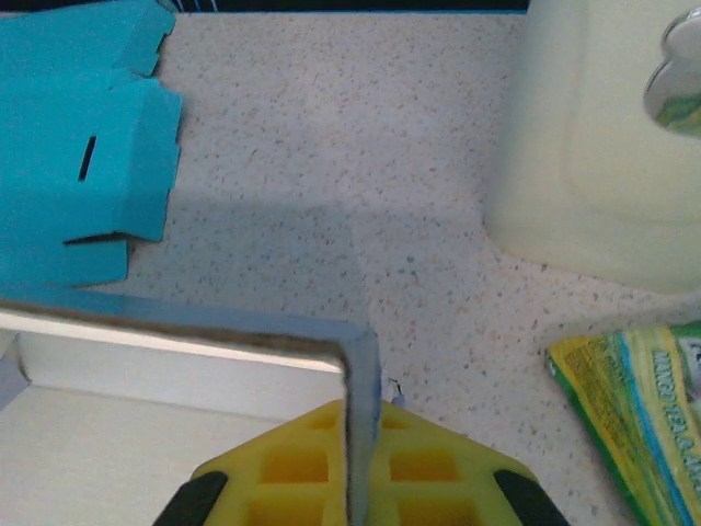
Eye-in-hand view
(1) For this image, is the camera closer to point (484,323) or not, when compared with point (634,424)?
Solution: No.
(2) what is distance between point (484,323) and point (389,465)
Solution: Around 162 mm.
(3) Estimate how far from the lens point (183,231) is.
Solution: Around 269 mm.
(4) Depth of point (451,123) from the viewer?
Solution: 296 mm or so.
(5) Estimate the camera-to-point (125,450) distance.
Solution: It's 188 mm away.
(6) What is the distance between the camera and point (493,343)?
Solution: About 212 mm from the camera.
